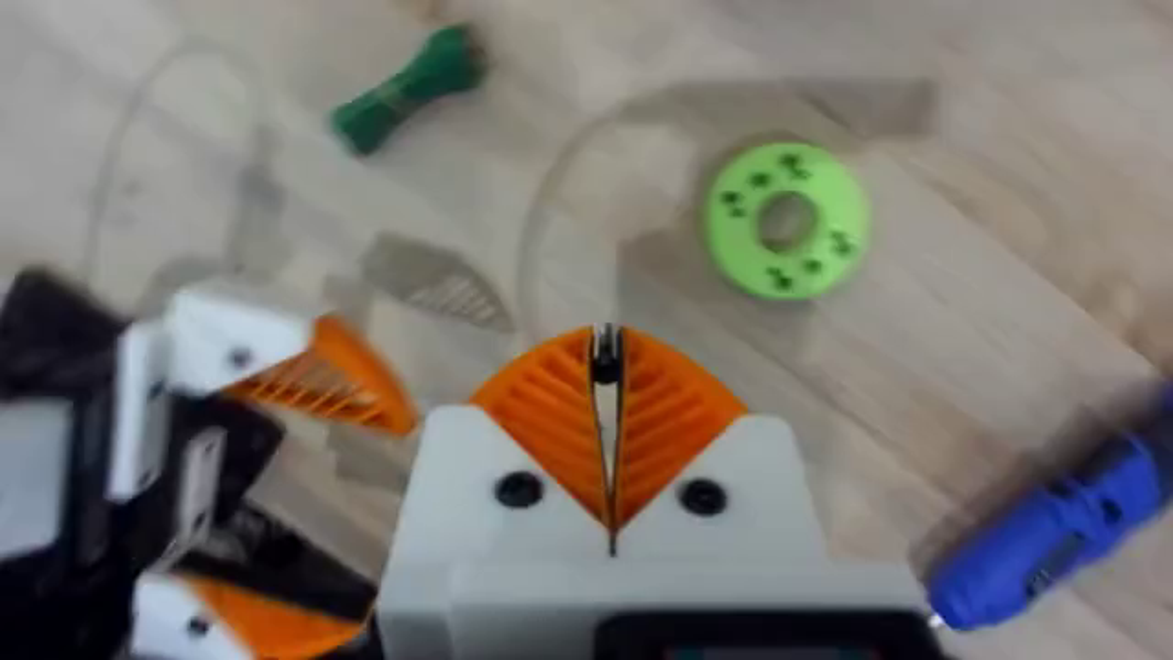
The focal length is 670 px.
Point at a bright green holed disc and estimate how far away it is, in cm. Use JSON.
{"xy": [789, 217], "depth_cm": 39.6}
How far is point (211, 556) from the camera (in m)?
0.306
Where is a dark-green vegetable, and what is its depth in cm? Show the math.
Pixel: (405, 90)
Opposite edges: (339, 134), (477, 44)
Size in the image = sqrt((477 - 339)^2 + (134 - 44)^2) = 165 px
True size ≈ 9.4 cm
Depth = focal length * true size / size in the image = 670 * 9.4 / 165 = 38.2 cm
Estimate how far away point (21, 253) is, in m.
0.449
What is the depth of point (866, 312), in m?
0.411
